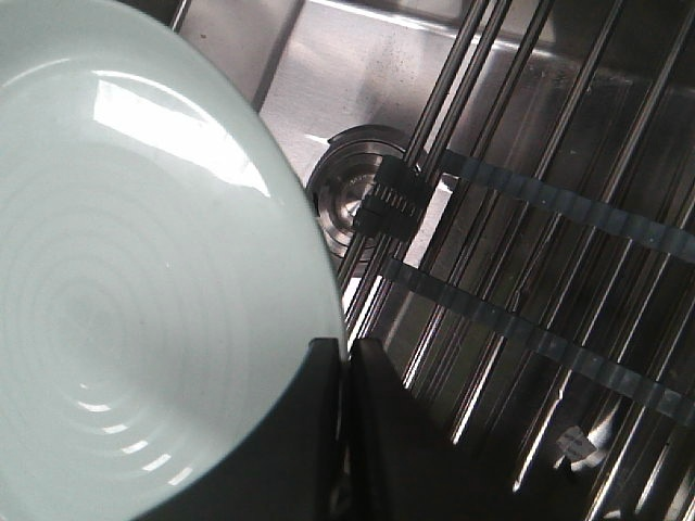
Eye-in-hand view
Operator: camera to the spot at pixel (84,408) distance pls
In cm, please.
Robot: 16.5
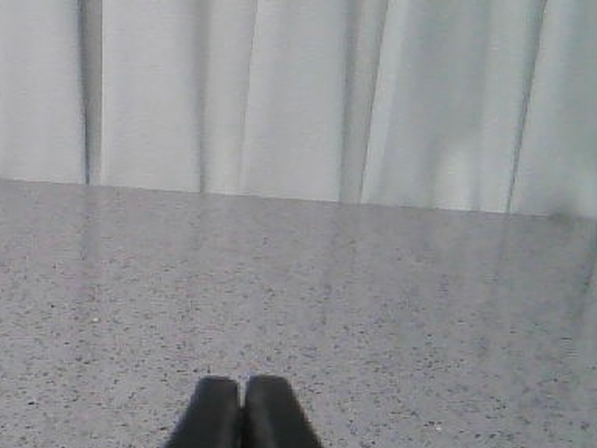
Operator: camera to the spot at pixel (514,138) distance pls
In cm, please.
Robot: 76.5
